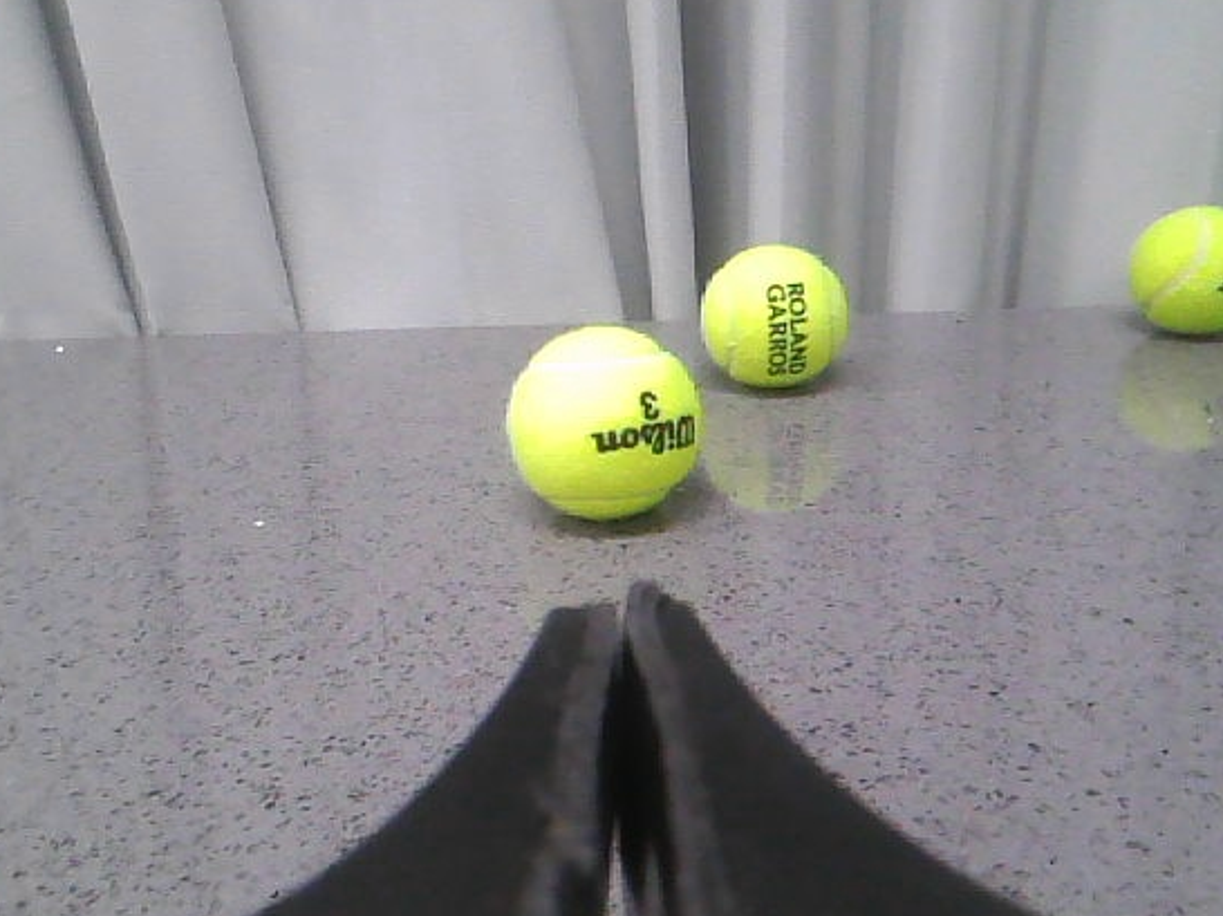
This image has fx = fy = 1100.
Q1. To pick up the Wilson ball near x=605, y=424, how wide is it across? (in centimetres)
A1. 6.5 cm

